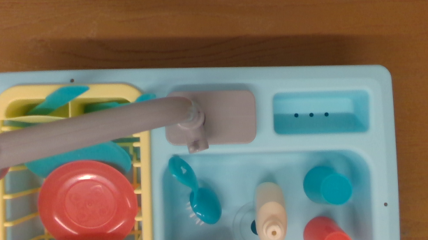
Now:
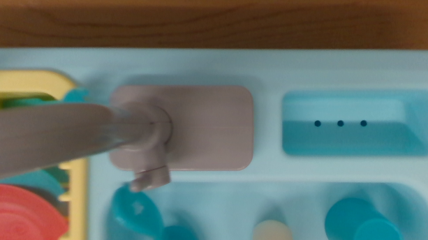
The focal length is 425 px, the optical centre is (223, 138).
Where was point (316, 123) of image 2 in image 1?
[295, 115]
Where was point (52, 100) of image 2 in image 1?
[127, 102]
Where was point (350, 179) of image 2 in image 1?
[318, 148]
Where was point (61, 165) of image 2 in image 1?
[134, 144]
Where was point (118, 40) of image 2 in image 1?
[154, 61]
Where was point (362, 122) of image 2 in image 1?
[325, 113]
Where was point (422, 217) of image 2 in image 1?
[365, 172]
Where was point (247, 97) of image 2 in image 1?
[251, 97]
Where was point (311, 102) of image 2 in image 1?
[291, 101]
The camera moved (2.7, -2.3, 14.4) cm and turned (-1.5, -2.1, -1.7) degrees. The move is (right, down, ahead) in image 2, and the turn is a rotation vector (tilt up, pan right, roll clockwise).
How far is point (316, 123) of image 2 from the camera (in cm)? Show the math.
In image 1: (295, 115)
Lens distortion: small
Without the rotation = (295, 115) rotated by (1.5, 2.1, 1.7) degrees = (312, 106)
Shift in y = 106 - 123 = -17 px
Pixels from centre = 106 - 138 = -32 px
Depth = (focal length * move down - pixels from centre * move ahead) / shift = (425 * (-2.3) - (-32) * 14.4) / (-17) = (-977.5 - (-460.8)) / (-17) = -516.7 / (-17) = 30.4 cm
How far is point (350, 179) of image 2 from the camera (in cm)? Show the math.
In image 1: (318, 148)
Lens distortion: small
Without the rotation = (318, 148) rotated by (1.5, 2.1, 1.7) degrees = (334, 140)
Shift in y = 140 - 179 = -39 px
Pixels from centre = 140 - 138 = 2 px
Depth = (focal length * move down - pixels from centre * move ahead) / shift = (425 * (-2.3) - 2 * 14.4) / (-39) = (-977.5 - 28.8) / (-39) = -1006.3 / (-39) = 25.8 cm
